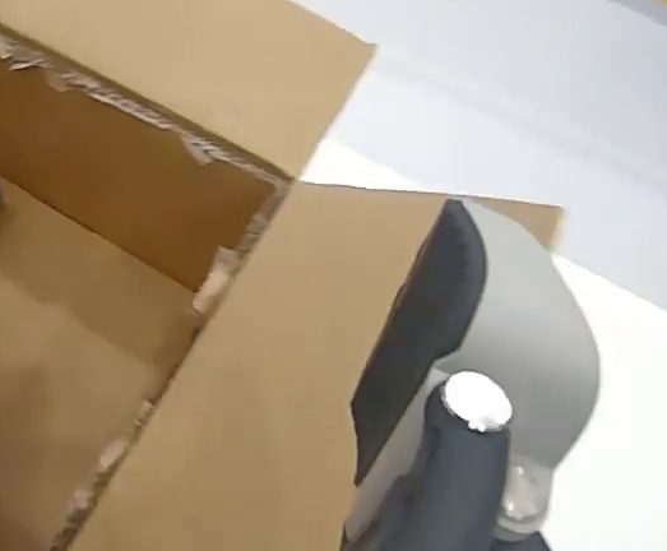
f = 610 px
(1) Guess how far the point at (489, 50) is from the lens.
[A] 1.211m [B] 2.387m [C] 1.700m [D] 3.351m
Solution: C
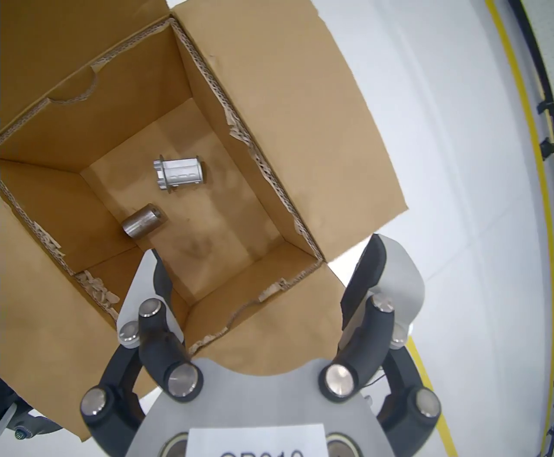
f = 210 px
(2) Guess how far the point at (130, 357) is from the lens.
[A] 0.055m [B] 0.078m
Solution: B
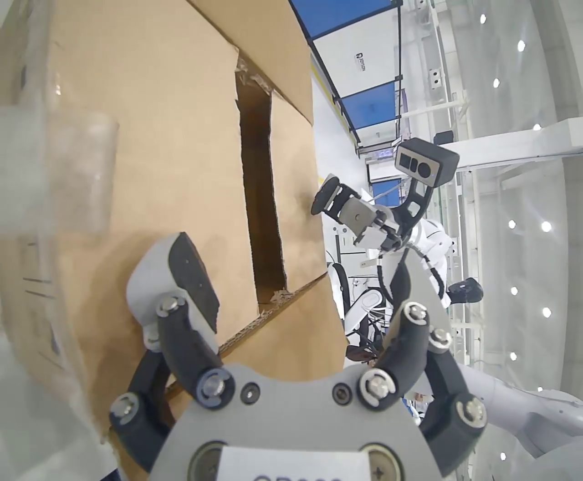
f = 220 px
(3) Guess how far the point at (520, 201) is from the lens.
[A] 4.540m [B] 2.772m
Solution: A
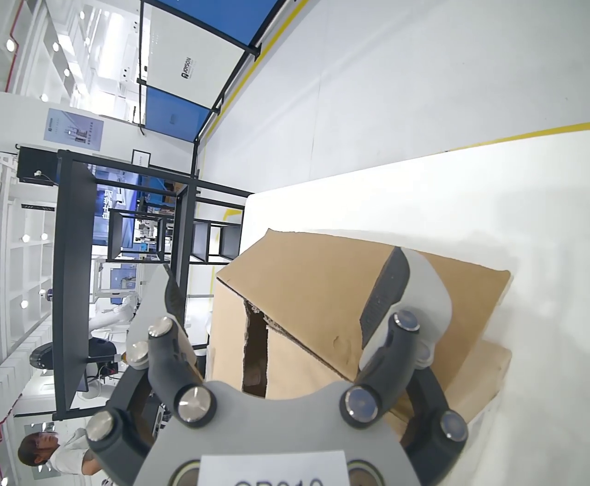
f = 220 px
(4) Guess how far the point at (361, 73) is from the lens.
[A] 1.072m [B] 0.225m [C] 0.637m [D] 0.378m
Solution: A
